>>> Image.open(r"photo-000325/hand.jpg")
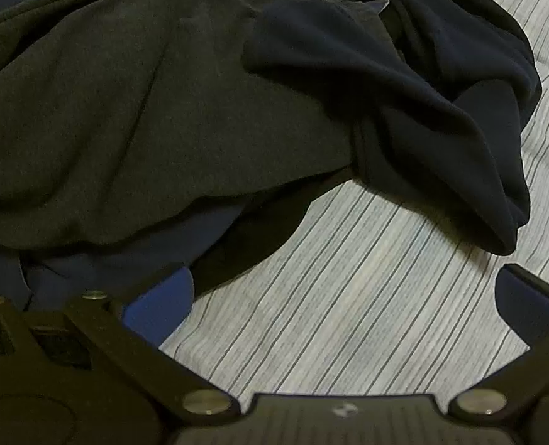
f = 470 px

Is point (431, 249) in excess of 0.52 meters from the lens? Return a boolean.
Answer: False
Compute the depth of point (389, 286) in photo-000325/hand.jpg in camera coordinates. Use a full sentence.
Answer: Seen from the camera, point (389, 286) in photo-000325/hand.jpg lies at a depth of 0.398 meters.
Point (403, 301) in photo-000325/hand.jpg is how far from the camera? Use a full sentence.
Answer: The scene depth at point (403, 301) in photo-000325/hand.jpg is 0.388 meters.
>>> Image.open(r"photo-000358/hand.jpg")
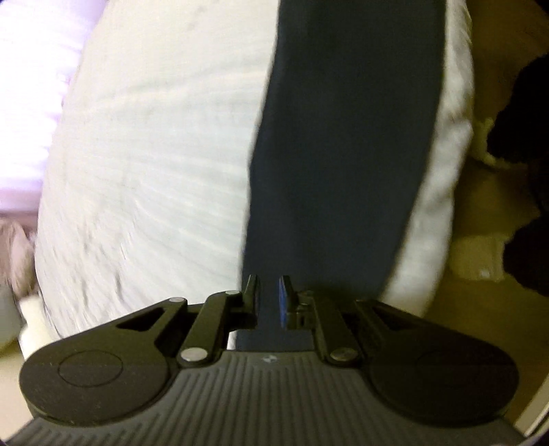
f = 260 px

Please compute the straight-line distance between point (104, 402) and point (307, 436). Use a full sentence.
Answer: The Euclidean distance from point (104, 402) to point (307, 436) measures 0.046 meters.
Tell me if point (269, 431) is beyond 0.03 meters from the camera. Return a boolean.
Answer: True
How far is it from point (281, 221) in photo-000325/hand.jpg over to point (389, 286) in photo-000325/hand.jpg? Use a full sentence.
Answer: From point (281, 221) in photo-000325/hand.jpg to point (389, 286) in photo-000325/hand.jpg it is 0.112 meters.
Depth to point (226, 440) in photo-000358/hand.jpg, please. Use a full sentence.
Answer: Measured from the camera, point (226, 440) in photo-000358/hand.jpg is 0.037 meters away.
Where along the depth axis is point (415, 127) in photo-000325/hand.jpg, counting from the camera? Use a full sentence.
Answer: The z-distance from the camera to point (415, 127) in photo-000325/hand.jpg is 0.378 meters.
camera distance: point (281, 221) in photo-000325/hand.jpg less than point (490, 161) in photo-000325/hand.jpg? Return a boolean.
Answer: False
